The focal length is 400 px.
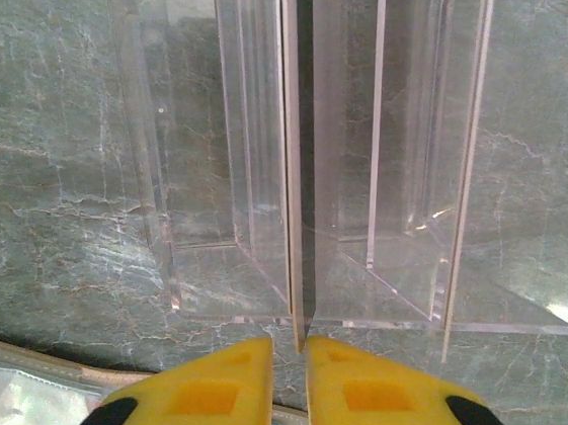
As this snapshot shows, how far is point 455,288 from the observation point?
0.496 ft

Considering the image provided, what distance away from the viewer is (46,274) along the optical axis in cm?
14.8

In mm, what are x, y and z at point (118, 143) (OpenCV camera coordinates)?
(-55, -23, 133)

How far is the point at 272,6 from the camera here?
0.121m

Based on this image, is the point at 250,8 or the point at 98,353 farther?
the point at 98,353

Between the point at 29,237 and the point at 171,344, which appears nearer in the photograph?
the point at 29,237

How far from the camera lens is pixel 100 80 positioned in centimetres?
12.5

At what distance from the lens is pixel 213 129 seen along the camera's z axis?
133mm

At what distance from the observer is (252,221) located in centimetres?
14.6

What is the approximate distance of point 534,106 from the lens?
13.7 centimetres

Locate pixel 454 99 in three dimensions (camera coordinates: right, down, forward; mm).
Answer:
(59, -39, 134)

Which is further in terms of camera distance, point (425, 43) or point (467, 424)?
point (425, 43)

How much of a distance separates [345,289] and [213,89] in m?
0.081

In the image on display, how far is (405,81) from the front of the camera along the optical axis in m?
0.131

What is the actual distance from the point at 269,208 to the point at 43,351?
0.110 meters

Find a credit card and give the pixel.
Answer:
[293,168]

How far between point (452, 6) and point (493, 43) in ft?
0.064

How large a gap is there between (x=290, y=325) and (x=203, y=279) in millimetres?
41
